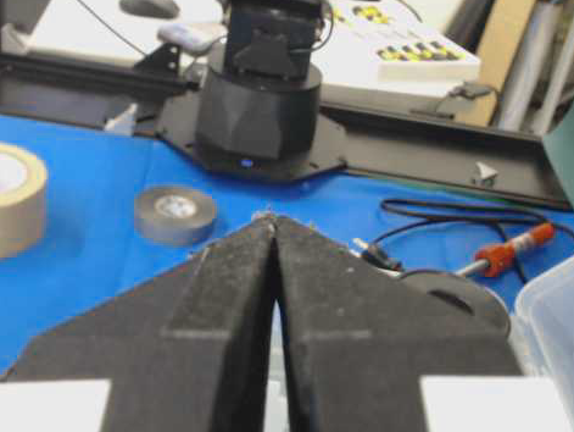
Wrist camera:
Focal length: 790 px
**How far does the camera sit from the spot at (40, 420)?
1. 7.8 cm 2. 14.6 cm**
1. 7.8 cm

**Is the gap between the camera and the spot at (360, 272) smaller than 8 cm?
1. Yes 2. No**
2. No

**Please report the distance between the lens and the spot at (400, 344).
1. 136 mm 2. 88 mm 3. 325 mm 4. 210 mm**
2. 88 mm

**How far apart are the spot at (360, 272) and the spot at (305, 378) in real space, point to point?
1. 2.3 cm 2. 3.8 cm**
2. 3.8 cm

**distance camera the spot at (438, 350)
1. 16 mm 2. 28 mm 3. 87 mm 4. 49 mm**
3. 87 mm

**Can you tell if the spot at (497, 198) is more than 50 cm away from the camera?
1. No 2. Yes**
2. Yes

